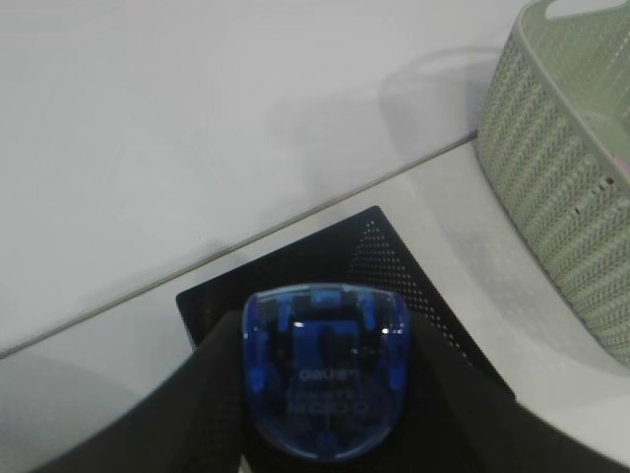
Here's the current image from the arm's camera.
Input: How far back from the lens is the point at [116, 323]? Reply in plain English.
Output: The point at [116, 323] lies at roughly 23.4 cm from the camera.
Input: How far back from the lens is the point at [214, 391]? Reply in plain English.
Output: The point at [214, 391] lies at roughly 8.3 cm from the camera.
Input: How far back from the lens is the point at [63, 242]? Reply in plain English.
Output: The point at [63, 242] lies at roughly 25.2 cm from the camera.
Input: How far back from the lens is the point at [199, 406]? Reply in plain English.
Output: The point at [199, 406] lies at roughly 7.8 cm from the camera.
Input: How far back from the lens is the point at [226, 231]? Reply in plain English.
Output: The point at [226, 231] lies at roughly 26.6 cm from the camera.
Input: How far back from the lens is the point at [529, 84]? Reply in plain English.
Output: The point at [529, 84] lies at roughly 23.9 cm from the camera.
